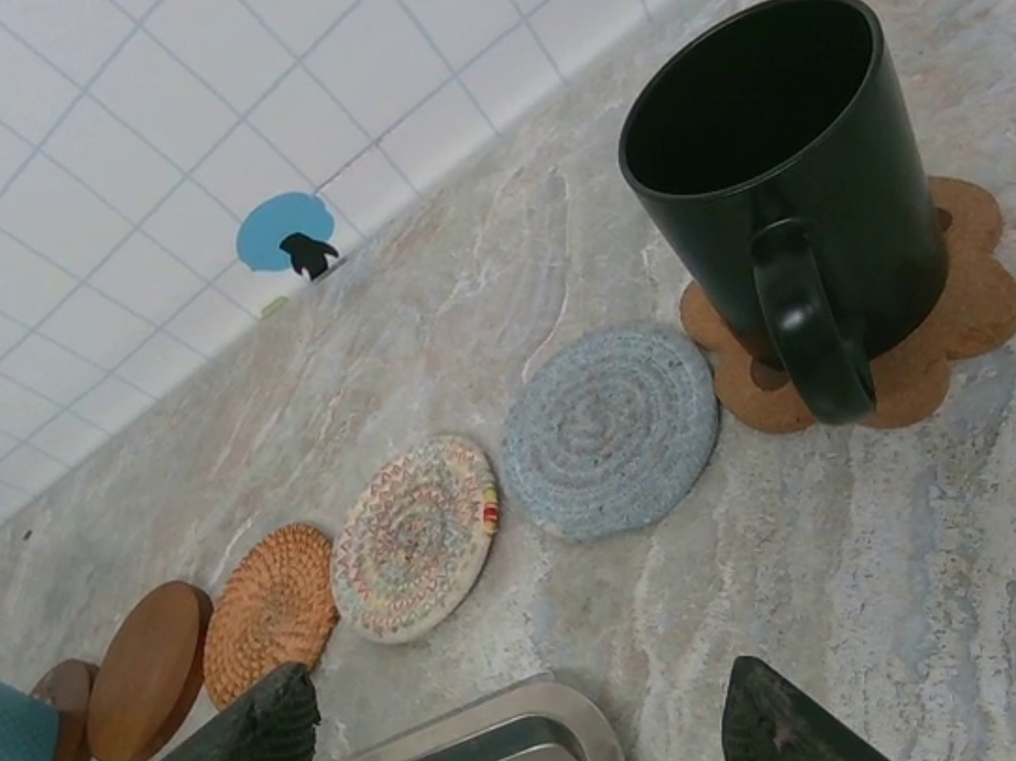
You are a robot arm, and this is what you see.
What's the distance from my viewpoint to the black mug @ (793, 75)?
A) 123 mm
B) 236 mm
B) 236 mm
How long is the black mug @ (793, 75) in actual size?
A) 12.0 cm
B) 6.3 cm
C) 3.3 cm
A) 12.0 cm
